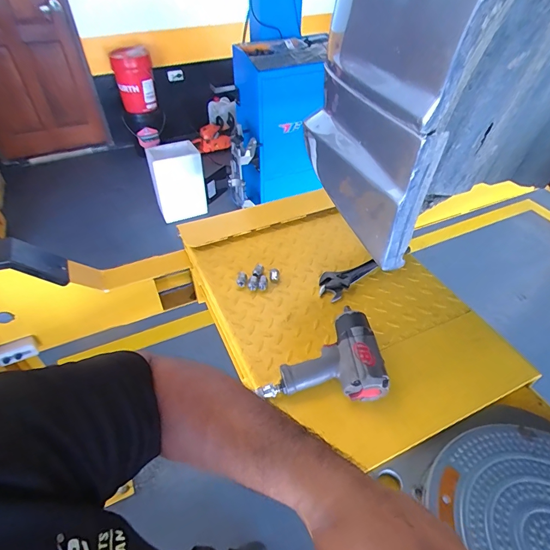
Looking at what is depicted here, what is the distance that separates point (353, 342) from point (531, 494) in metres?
0.33

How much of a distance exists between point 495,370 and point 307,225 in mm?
543

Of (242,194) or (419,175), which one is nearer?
(419,175)

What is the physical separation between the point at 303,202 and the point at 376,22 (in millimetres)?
531

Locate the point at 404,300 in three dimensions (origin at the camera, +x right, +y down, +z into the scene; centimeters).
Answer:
(28.3, 5.5, 81.1)

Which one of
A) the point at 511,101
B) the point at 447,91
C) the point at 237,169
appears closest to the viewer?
the point at 447,91

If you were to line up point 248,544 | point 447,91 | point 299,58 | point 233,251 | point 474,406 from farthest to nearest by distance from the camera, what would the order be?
point 299,58 > point 248,544 > point 233,251 > point 474,406 > point 447,91

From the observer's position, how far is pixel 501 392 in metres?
0.66

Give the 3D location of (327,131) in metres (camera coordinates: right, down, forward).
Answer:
(0.095, -0.257, 0.664)

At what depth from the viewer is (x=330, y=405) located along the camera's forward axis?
62.2cm

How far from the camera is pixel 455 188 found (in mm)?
517

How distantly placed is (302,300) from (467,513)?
0.45 m

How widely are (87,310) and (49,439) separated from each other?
773 mm

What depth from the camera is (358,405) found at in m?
0.63

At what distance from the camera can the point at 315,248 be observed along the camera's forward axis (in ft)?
3.10

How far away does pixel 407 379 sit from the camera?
67.6 cm

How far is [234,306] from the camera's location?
2.574ft

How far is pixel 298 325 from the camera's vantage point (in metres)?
0.75

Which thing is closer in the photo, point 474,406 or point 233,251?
point 474,406

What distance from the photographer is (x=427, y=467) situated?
58.2cm

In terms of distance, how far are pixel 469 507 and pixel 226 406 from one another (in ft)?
1.43

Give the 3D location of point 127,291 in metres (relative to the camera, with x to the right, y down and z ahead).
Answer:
(-0.372, 0.041, 0.933)

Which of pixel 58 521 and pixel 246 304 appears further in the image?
pixel 246 304
